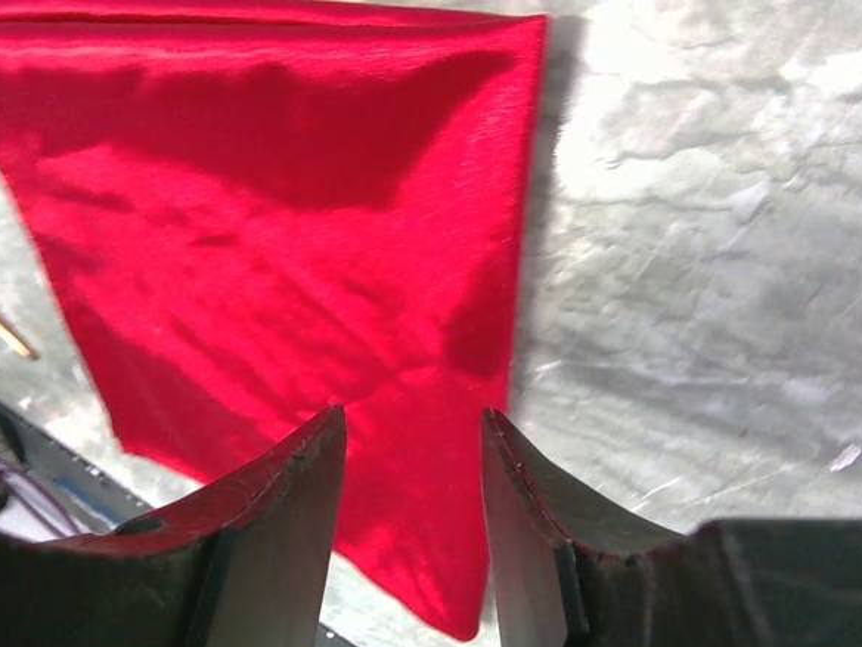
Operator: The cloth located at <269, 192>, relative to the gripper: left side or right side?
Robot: Left, I think.
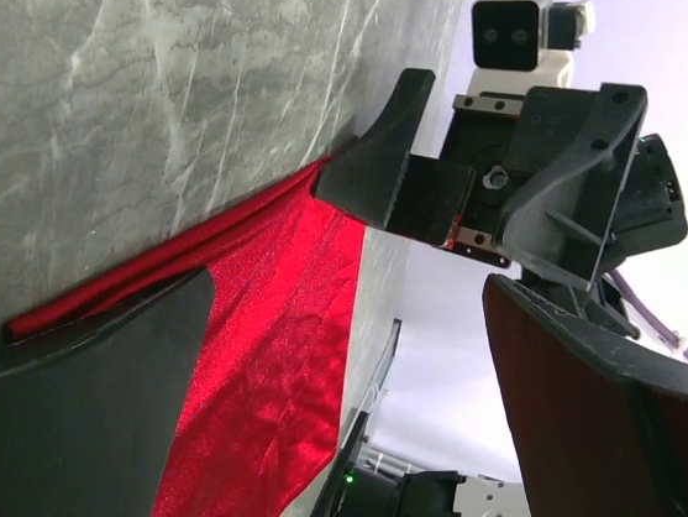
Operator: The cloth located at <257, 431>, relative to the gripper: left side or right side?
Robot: Left, I think.
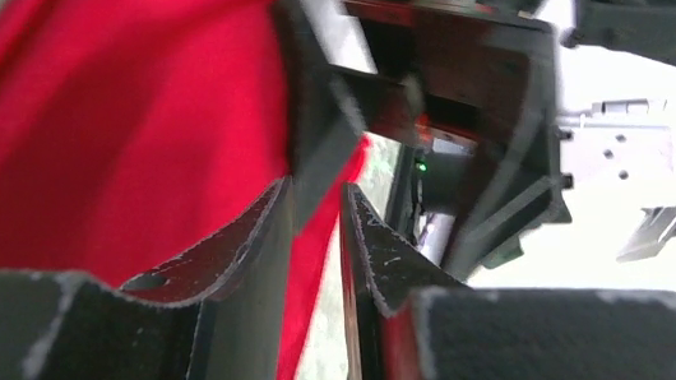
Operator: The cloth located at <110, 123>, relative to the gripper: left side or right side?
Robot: Left, I think.
